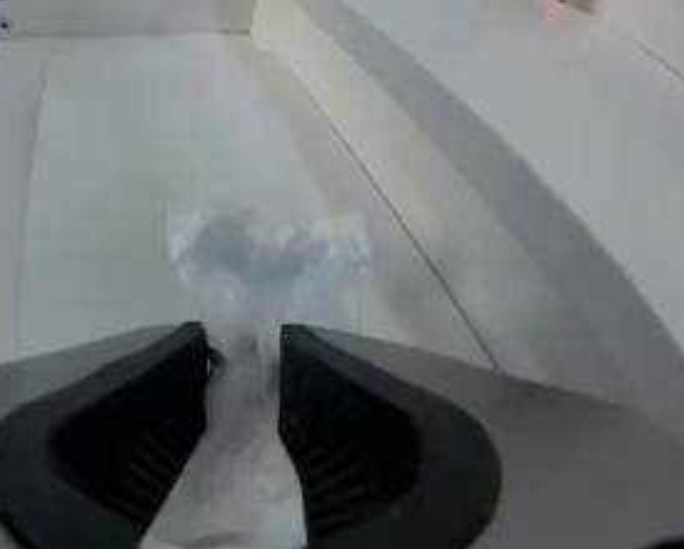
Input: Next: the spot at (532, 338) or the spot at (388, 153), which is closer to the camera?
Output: the spot at (532, 338)
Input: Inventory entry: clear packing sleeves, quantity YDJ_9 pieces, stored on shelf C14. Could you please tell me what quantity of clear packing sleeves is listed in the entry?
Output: The listed quantity is YDJ_9 pieces.
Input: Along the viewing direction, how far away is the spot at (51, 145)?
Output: about 168 mm
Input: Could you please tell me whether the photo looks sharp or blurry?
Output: Somewhat blurry
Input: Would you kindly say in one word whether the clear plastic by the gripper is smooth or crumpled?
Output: Crumpled
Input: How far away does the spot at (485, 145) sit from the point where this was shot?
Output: about 87 mm
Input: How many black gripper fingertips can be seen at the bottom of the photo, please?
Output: There are two black gripper fingertips.
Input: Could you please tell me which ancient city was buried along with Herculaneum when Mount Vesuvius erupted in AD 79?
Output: Pompeii was buried along with Herculaneum in that eruption.
